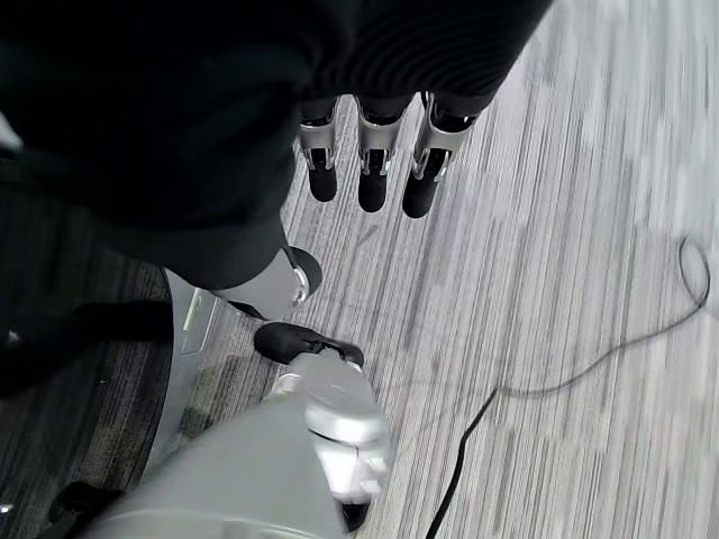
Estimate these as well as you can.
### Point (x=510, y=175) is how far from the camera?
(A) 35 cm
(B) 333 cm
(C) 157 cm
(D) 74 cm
D

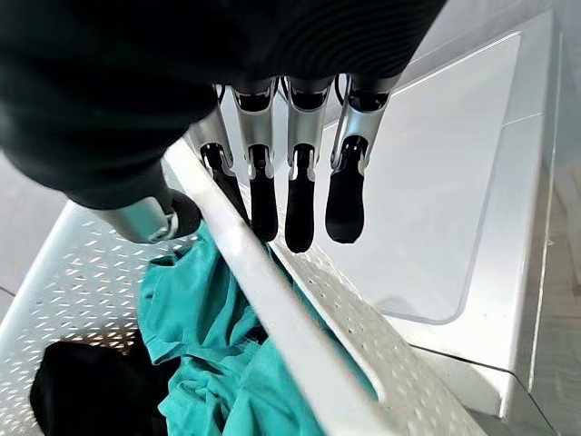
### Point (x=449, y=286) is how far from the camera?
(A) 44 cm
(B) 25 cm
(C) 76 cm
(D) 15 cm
B

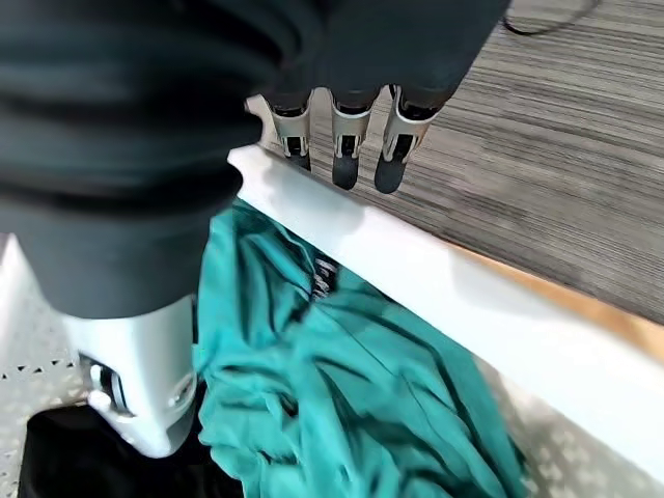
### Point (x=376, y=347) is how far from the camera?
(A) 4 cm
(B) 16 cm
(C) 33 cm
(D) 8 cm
B

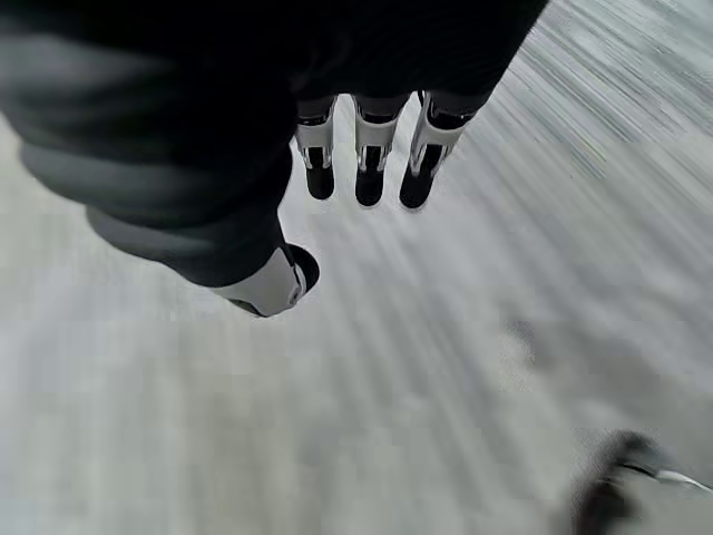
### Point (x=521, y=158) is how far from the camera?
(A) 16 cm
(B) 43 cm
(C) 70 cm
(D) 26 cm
C

